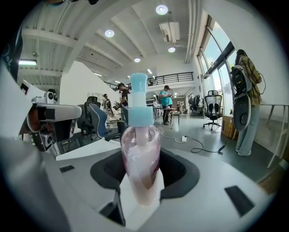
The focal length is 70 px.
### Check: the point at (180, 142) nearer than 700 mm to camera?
no

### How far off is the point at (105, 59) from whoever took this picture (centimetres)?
474.9 cm

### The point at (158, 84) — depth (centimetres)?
546.3 cm

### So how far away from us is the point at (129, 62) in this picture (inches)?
225.8 in

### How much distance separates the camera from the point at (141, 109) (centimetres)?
6.1 cm

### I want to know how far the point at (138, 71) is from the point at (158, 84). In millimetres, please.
2487 mm

